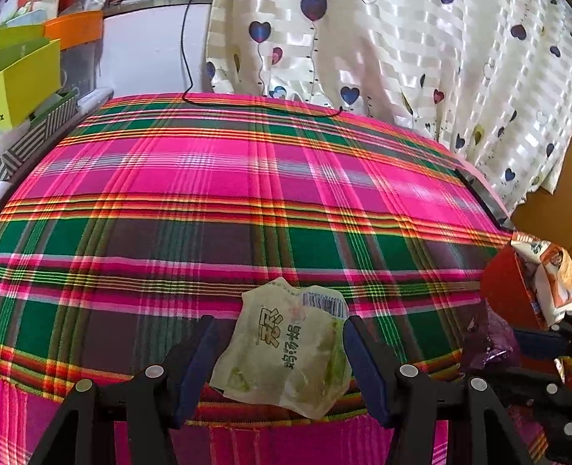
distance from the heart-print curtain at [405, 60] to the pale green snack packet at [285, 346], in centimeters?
64.1
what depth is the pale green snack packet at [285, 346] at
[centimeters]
11.0
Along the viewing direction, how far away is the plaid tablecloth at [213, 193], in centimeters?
20.6
